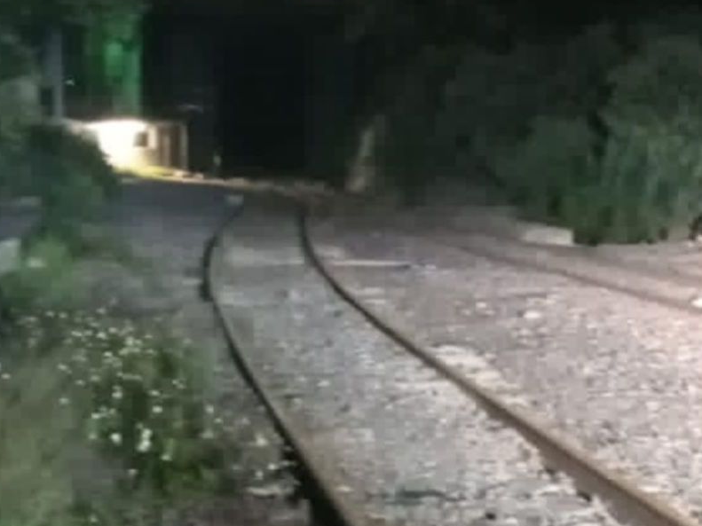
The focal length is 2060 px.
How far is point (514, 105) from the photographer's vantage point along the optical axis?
1825 inches

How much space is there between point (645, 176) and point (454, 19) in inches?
990

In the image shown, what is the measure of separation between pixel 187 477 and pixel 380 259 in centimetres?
1629

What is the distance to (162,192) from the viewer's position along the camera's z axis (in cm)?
4733

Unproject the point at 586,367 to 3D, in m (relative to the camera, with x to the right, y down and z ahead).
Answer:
(1.88, 0.84, 16.55)

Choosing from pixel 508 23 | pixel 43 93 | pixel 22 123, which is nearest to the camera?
pixel 22 123

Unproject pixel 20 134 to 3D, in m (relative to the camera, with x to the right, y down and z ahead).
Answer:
(-4.78, -1.86, 29.81)

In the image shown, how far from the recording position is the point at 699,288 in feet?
74.3

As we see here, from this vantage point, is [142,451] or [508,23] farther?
[508,23]

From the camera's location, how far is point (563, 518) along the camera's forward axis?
1064 centimetres

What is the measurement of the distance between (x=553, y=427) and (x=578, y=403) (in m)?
1.13

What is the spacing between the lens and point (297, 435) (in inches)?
512

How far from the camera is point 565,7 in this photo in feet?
177

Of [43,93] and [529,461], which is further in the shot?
[43,93]

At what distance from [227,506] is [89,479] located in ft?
2.56

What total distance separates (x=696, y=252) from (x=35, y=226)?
924cm

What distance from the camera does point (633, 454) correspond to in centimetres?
1258

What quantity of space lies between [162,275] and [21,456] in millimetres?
14438

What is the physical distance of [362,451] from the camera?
502 inches

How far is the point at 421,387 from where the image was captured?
15296mm

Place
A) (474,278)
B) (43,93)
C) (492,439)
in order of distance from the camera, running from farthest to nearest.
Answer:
(43,93)
(474,278)
(492,439)

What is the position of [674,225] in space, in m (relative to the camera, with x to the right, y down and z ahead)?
(4.89, -0.56, 31.19)

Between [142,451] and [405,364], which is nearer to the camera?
[142,451]
